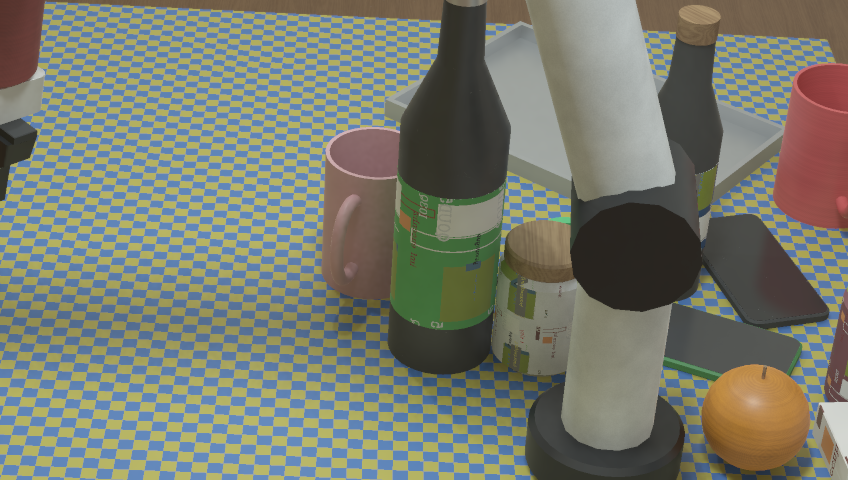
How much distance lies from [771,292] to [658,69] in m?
0.367

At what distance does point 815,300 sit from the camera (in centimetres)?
152.9

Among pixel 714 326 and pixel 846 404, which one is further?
pixel 714 326

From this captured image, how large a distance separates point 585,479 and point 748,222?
382mm

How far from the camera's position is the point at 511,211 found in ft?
5.329

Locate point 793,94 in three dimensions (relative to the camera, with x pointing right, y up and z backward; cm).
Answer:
(29.7, 11.7, -160.4)

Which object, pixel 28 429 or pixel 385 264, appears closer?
pixel 28 429

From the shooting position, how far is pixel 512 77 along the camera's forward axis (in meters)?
1.805

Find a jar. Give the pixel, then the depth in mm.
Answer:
[535, 299], 1399 mm

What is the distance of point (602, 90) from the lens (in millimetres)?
1175

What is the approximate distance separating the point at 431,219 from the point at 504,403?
0.484 ft

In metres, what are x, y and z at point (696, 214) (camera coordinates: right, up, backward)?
(0.168, 0.016, -1.232)

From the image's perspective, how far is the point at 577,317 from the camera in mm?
1292

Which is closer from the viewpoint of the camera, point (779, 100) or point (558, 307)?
point (558, 307)

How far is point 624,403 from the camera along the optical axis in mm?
1302

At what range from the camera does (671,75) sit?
1.448 metres

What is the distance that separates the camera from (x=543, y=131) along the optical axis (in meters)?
1.728

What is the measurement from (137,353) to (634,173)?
42.4 cm
